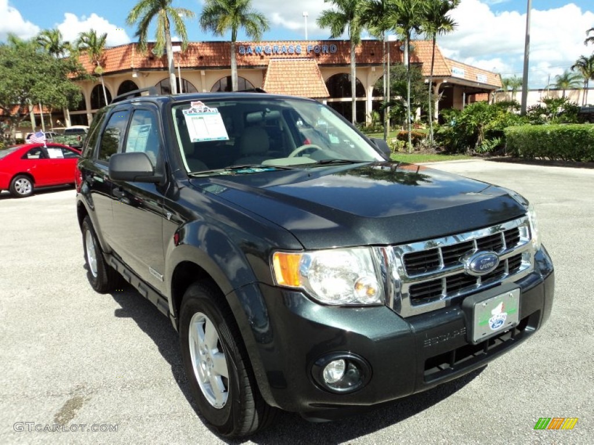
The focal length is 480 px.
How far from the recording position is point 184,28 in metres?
31.3

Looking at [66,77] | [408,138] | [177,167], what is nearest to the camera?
[177,167]

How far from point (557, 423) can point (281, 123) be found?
2.69m

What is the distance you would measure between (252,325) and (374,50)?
39671 mm

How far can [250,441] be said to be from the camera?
253cm

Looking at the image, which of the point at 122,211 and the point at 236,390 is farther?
the point at 122,211

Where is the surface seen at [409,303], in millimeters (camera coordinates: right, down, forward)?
(495, 355, 2086)

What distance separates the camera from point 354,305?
203cm

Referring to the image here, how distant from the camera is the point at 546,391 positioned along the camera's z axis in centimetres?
287

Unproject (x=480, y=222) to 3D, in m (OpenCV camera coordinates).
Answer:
(0.89, 0.00, 2.31)

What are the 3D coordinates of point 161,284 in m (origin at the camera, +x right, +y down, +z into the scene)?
(-0.90, 0.42, 3.18)

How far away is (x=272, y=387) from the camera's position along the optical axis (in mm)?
2057

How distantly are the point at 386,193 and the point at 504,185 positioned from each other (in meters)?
9.76

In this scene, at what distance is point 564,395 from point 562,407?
0.14 metres

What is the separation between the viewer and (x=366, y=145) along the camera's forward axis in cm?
394

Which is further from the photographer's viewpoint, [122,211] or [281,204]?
[122,211]

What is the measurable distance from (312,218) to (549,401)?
1861 millimetres

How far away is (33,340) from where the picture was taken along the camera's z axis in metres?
3.91

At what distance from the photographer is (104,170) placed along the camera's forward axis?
4191mm

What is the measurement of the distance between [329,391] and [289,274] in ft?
1.72

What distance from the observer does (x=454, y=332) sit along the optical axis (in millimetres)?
2148

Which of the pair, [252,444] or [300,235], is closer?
[300,235]

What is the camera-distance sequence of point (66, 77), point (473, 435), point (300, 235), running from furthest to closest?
point (66, 77) > point (473, 435) > point (300, 235)
